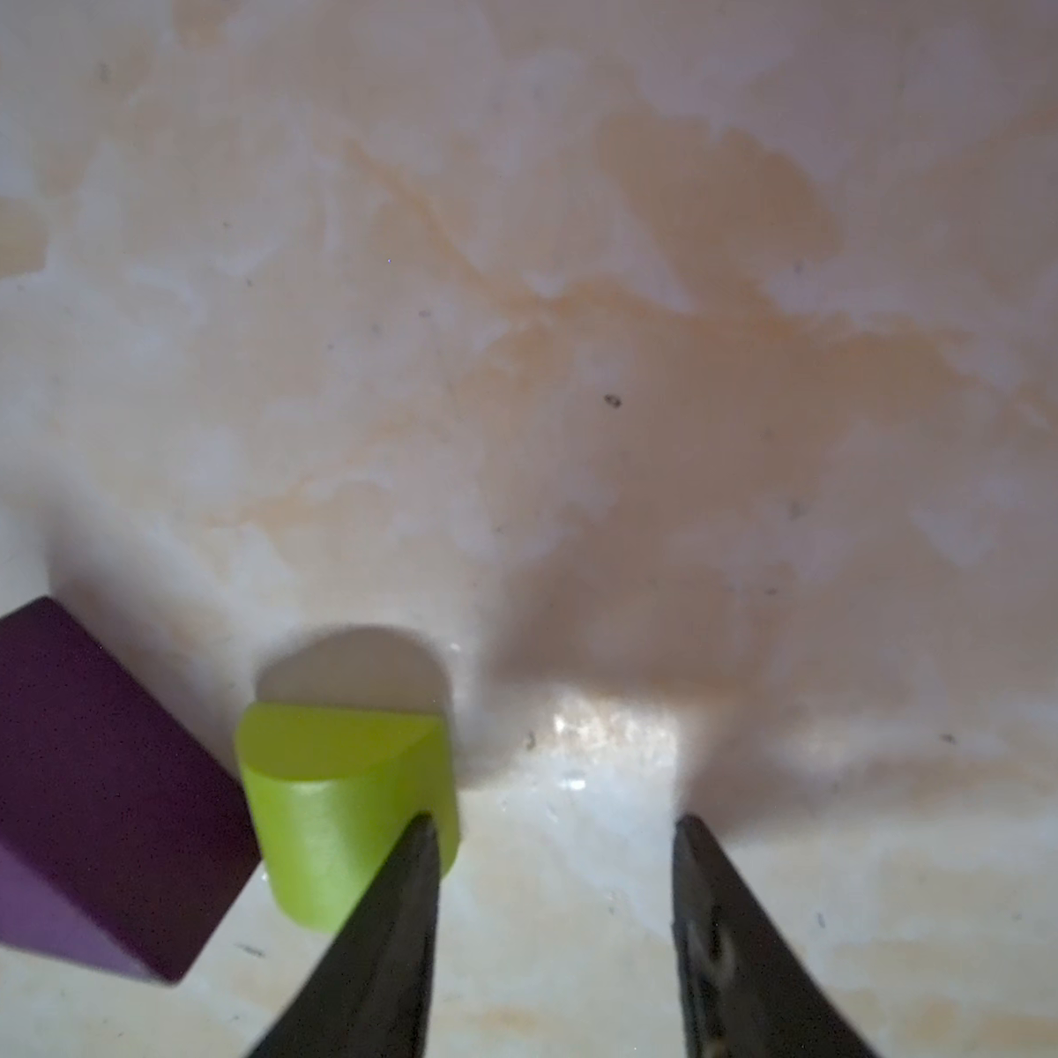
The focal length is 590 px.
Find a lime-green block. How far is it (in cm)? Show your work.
Position in the image: (341, 773)
Edge pixels: (253, 822), (455, 798)
Size in pixels = √((455 - 253)² + (822 - 798)²) = 203 px
Actual size ≈ 3.1 cm
Depth = focal length × actual size / size in pixels = 590 × 3.1 / 203 = 9.0 cm
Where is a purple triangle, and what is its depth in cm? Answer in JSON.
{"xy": [71, 817], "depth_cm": 8.6}
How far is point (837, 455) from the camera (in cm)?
7.6
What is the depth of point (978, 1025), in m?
0.102
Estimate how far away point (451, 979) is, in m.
0.119
